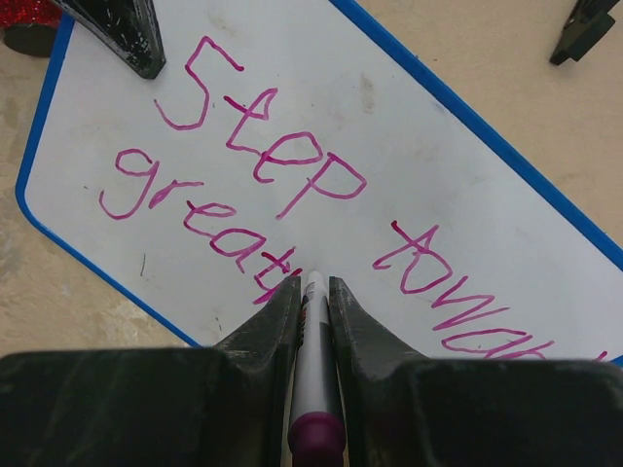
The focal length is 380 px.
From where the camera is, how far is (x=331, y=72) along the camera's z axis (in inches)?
6.24

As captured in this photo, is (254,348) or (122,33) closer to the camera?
(254,348)

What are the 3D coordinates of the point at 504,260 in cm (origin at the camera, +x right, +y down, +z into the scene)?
(8.4, 0.9, 17.3)

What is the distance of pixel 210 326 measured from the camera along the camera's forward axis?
0.240 meters

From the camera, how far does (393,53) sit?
14.7 centimetres

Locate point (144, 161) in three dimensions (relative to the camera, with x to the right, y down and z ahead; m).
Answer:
(-0.092, -0.041, 0.200)

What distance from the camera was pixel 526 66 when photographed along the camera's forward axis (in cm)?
29.1

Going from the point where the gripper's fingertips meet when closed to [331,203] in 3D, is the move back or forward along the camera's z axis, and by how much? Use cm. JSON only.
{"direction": "forward", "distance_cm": 3.5}

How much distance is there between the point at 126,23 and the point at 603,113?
1.098 ft

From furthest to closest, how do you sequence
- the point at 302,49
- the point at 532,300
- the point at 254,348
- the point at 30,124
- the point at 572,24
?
the point at 572,24 → the point at 30,124 → the point at 532,300 → the point at 302,49 → the point at 254,348

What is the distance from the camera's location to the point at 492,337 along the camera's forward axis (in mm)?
192

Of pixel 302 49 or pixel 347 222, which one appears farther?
pixel 347 222

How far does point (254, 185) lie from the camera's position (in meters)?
0.191

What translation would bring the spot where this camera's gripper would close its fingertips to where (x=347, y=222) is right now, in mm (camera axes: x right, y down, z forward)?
(15, -26, 37)

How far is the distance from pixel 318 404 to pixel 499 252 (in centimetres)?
12.9

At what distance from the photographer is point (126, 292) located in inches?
9.55

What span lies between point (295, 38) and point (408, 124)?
0.191 feet

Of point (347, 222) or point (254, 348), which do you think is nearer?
point (254, 348)

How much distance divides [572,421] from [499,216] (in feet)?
0.485

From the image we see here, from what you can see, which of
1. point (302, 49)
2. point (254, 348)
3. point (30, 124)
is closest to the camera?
point (254, 348)

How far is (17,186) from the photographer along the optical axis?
226mm

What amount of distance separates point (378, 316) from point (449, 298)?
0.038 metres

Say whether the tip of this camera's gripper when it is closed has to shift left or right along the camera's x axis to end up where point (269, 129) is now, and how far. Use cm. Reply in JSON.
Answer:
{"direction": "left", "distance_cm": 2.2}

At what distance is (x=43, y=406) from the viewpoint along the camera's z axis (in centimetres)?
3.1

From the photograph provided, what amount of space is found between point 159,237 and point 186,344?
80 millimetres

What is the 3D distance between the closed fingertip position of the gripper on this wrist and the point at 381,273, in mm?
55

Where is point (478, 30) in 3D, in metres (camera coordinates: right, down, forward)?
(0.121, -0.158, 0.287)
